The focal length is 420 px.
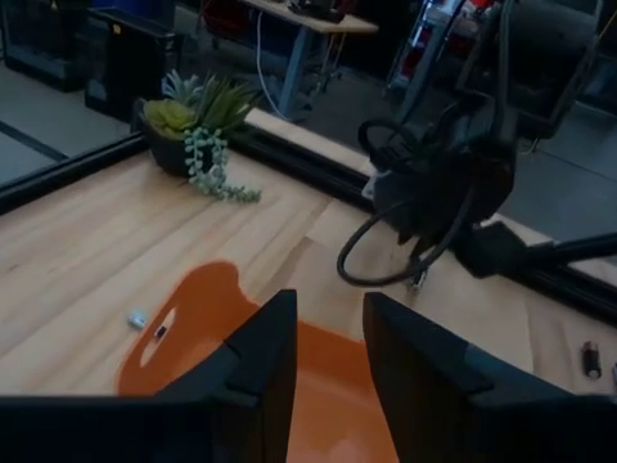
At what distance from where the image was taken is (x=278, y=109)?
2.77 meters

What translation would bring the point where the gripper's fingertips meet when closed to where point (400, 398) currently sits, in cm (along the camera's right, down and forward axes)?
(1.2, 1.2, -2.8)

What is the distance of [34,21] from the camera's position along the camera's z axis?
2289 mm

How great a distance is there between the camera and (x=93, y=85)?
233.0cm

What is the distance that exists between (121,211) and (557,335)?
0.51 meters

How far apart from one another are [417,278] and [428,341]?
0.43 metres

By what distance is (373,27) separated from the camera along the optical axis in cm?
262.7

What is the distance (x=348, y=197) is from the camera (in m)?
0.59

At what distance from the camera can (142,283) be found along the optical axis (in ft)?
1.21

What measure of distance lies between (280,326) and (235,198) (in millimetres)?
452

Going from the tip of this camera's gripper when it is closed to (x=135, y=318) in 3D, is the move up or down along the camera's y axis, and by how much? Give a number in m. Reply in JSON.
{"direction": "down", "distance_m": 0.051}

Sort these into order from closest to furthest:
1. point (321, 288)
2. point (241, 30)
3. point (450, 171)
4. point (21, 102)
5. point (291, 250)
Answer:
point (450, 171) < point (321, 288) < point (291, 250) < point (21, 102) < point (241, 30)

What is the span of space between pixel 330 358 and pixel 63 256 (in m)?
0.26

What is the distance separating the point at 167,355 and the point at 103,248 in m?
0.16

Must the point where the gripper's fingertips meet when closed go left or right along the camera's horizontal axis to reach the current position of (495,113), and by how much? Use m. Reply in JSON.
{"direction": "right", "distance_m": 0.127}

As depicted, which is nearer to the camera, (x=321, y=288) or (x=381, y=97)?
(x=321, y=288)

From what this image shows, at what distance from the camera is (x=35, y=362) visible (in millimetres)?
284

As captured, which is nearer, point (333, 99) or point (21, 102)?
point (21, 102)

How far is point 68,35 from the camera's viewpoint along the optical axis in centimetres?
229.2

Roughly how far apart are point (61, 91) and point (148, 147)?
2339 mm

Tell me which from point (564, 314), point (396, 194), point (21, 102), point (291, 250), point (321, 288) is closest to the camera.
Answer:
point (396, 194)

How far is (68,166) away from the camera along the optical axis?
451 mm

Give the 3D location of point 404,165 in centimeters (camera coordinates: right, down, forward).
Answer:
(9.1, -6.3, 40.0)

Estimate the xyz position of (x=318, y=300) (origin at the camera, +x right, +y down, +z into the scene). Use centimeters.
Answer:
(0.9, 6.9, 41.9)

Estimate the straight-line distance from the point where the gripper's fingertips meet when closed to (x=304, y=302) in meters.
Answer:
0.30

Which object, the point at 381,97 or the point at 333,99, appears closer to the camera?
the point at 333,99

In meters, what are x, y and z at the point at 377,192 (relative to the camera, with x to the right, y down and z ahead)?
(0.066, -0.038, 0.409)
